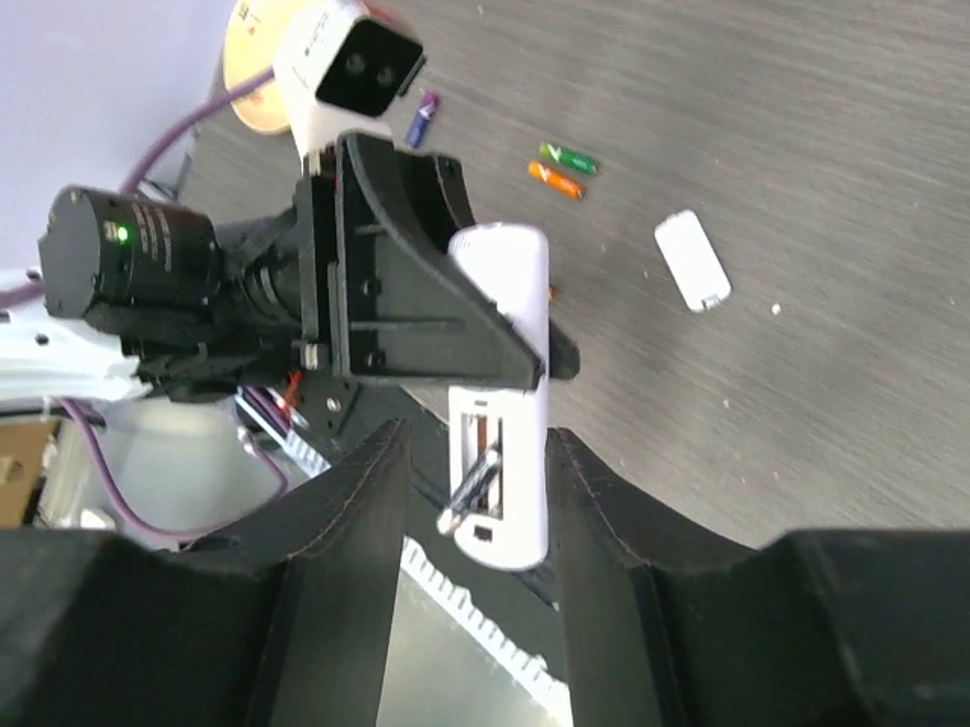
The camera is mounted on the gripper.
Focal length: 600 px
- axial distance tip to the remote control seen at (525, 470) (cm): 3.7
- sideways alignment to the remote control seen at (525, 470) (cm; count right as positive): 1.8
